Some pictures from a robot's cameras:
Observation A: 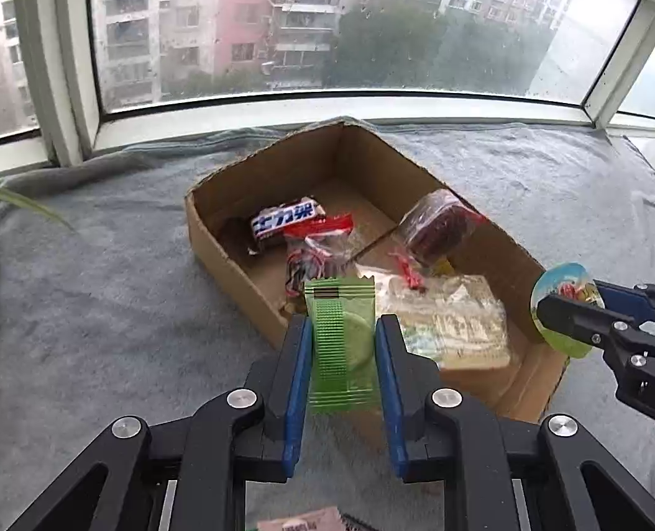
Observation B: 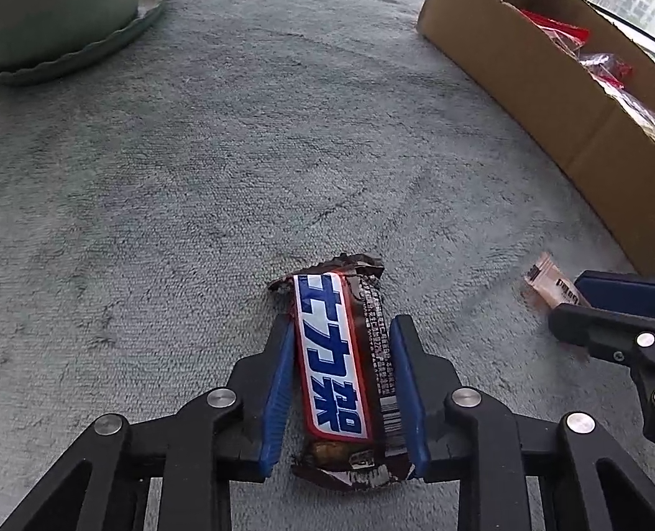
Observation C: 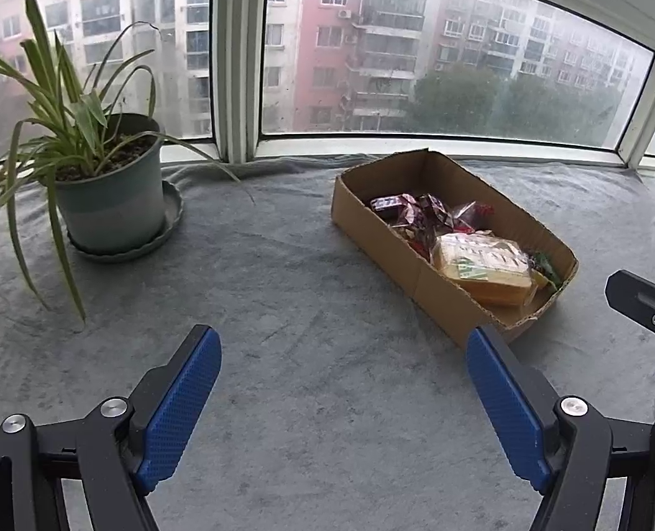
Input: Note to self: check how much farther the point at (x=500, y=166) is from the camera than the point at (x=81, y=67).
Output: 21.1 centimetres
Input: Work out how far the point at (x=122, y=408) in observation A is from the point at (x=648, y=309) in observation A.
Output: 30.6 centimetres
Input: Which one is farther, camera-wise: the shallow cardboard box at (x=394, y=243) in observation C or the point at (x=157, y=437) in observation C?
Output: The shallow cardboard box at (x=394, y=243) in observation C
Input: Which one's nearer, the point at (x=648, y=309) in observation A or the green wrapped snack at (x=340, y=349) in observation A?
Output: The green wrapped snack at (x=340, y=349) in observation A
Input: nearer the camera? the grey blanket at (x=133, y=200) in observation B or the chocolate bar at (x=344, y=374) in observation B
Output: The chocolate bar
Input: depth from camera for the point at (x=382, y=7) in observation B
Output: 24.4 centimetres
